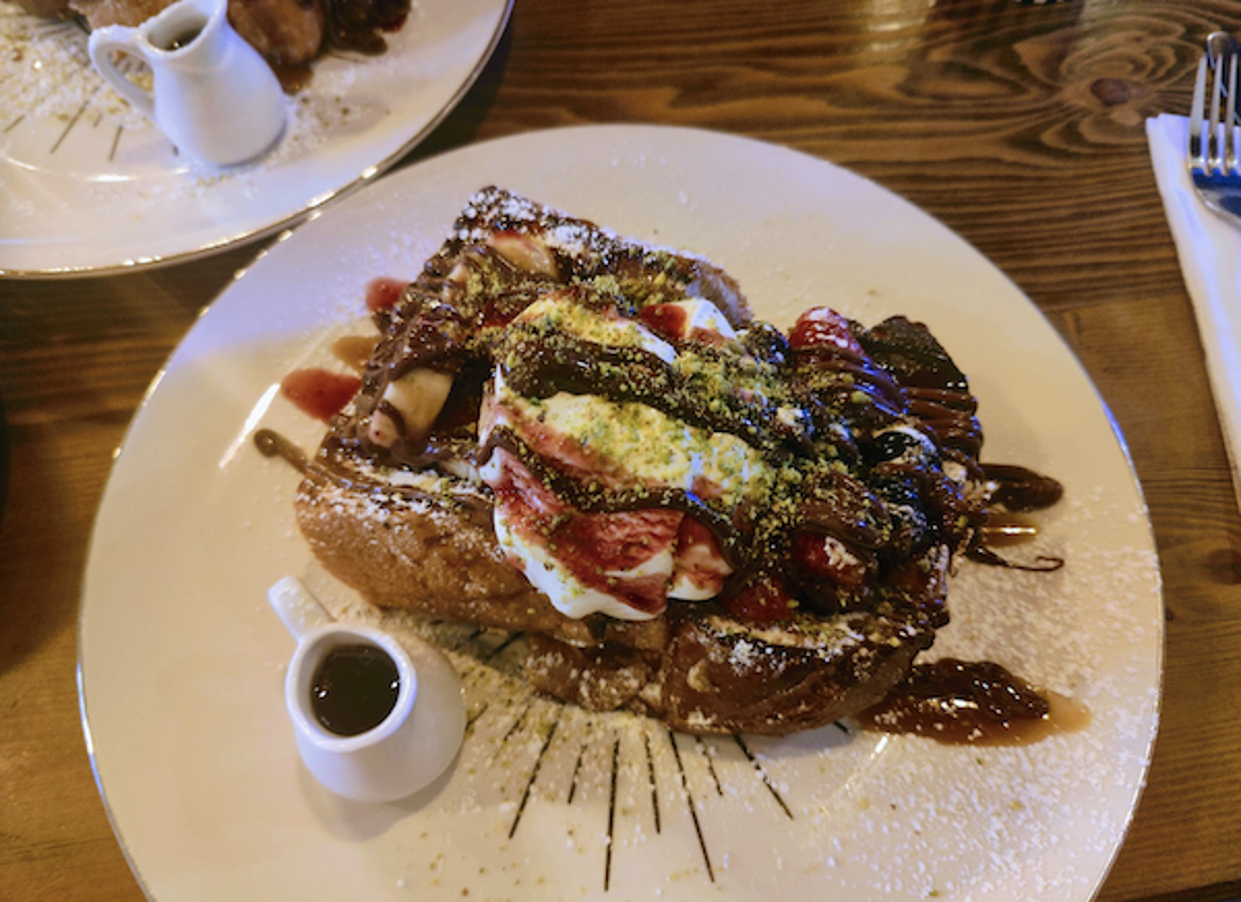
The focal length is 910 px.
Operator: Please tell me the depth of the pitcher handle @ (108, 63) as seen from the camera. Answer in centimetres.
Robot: 29.9 cm.
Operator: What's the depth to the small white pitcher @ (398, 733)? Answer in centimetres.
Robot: 21.1 cm.
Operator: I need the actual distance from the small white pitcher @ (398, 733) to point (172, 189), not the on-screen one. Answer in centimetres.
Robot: 22.4 cm.
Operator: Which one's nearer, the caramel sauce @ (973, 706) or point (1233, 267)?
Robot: The caramel sauce @ (973, 706).
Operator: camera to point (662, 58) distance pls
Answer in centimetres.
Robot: 36.5 cm.
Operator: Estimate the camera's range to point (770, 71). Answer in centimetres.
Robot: 36.0 cm.
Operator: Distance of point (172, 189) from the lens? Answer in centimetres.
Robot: 32.5 cm.
